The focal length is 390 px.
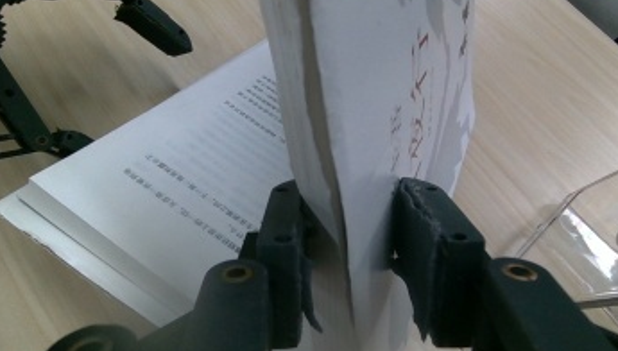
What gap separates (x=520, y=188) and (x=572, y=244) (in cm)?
5.1

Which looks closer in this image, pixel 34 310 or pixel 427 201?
pixel 427 201

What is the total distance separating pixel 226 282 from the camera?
0.216 ft

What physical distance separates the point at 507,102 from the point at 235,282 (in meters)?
0.315

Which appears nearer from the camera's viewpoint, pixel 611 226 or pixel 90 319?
pixel 90 319

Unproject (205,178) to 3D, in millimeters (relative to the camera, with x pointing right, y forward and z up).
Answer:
(-47, 177, -1)

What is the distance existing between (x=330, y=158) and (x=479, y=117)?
263mm

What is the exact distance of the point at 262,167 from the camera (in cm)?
19.2

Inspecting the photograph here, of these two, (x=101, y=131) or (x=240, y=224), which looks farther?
(x=101, y=131)

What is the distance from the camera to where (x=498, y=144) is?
295mm

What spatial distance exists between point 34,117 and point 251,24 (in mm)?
174

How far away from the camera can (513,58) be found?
341 millimetres

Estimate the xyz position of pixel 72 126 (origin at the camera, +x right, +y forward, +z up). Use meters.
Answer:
(-0.145, 0.242, 0.030)

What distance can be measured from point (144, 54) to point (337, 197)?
244 millimetres

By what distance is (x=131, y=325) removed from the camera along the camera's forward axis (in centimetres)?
19.9

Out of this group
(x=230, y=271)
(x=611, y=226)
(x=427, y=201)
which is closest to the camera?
(x=230, y=271)

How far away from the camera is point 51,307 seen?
0.646 ft

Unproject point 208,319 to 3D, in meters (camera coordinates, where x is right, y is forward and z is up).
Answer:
(-0.015, 0.057, -0.021)

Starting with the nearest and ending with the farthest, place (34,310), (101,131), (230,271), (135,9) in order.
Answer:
(230,271), (34,310), (135,9), (101,131)

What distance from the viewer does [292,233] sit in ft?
0.253

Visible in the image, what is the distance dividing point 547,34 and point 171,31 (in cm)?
33.7

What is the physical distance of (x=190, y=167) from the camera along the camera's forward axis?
0.177 metres

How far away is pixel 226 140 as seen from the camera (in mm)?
194
